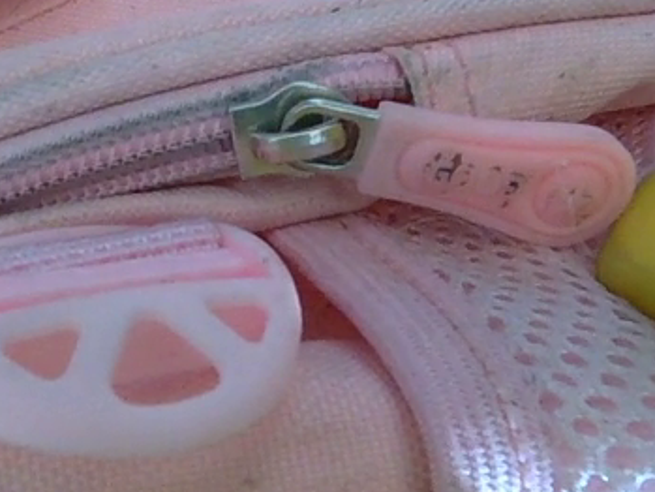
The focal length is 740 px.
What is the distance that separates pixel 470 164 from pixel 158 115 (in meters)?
0.03

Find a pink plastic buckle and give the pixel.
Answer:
(96, 348)

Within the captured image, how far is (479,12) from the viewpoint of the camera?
7.8cm

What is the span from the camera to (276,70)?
7.4 centimetres

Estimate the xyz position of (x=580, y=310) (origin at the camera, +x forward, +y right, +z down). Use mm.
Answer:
(71, 23, 6)

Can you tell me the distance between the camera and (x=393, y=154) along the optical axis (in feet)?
0.23

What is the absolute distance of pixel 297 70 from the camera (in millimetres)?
74

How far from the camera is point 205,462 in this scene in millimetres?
60

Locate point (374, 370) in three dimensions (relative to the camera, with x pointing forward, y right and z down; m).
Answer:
(0.063, 0.004, 0.011)

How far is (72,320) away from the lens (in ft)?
0.20

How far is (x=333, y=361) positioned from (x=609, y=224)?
0.03 meters

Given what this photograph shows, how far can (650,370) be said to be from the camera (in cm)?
6.6

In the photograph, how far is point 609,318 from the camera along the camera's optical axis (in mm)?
71

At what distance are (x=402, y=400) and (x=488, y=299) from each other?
0.047 feet

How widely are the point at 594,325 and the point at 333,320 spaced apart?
2.4 centimetres
